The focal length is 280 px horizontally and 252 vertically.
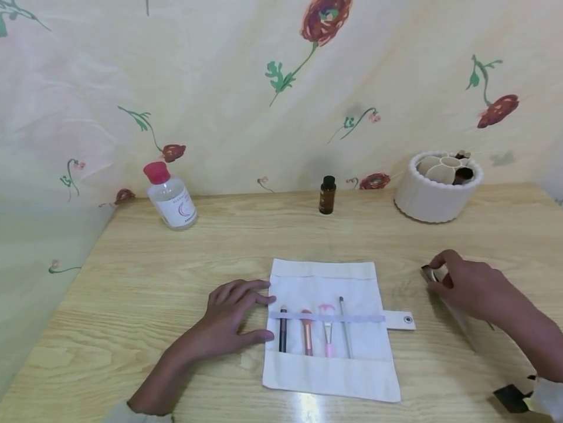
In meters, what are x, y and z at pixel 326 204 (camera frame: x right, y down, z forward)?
(0.096, -0.016, 0.617)

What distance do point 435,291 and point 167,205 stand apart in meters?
0.514

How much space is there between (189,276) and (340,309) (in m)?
0.293

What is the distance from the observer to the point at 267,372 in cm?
40.5

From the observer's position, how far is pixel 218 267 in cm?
55.1

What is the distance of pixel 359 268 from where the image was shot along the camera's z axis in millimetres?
525

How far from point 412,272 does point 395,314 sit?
0.331 ft

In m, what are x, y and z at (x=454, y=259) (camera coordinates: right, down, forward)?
(0.260, 0.081, 0.443)

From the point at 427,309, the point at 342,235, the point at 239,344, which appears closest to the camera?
the point at 239,344

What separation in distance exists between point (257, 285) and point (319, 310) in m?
0.114

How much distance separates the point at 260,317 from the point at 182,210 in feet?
0.954

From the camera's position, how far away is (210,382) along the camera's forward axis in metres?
0.409

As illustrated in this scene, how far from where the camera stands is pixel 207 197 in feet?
2.304

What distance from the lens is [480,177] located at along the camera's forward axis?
530 mm

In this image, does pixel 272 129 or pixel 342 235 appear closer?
pixel 272 129

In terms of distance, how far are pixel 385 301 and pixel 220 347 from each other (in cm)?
28.4

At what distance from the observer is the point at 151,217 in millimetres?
667

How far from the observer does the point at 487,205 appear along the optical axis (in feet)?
2.005

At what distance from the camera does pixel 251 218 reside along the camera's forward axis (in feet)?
2.116

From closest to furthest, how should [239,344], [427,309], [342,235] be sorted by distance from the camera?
1. [239,344]
2. [427,309]
3. [342,235]

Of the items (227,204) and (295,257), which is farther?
(227,204)

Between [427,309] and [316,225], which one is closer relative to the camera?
[427,309]

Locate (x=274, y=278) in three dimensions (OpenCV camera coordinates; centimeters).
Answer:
(-1.4, 13.9, 52.1)
